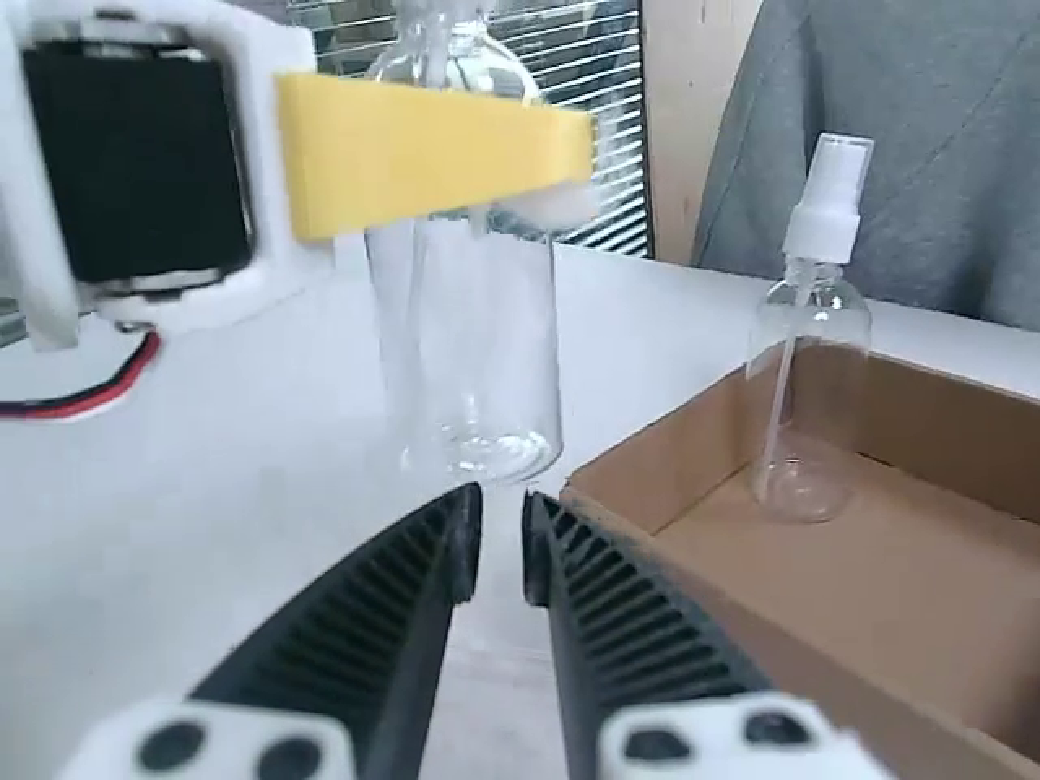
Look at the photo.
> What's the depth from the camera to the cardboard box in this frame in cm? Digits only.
28.1
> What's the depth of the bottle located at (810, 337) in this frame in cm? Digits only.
29.0
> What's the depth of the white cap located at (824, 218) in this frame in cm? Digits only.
26.8
